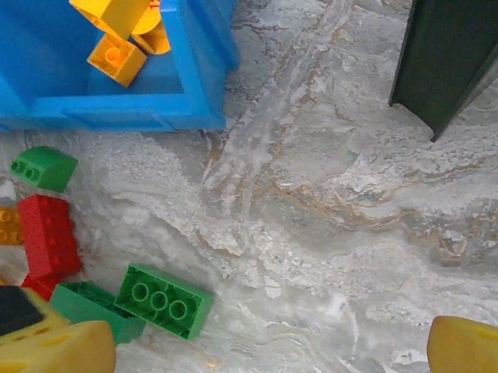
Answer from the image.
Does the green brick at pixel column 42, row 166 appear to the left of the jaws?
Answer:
Yes
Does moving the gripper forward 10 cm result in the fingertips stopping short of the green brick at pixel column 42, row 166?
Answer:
Yes
